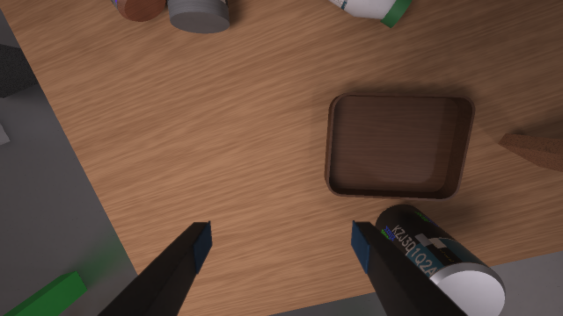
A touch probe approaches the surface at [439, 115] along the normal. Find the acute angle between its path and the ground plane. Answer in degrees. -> 90°
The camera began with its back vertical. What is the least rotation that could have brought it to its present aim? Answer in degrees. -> 77°
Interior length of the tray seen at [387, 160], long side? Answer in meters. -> 0.147 m
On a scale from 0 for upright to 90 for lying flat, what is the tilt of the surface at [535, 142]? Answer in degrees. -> 0°
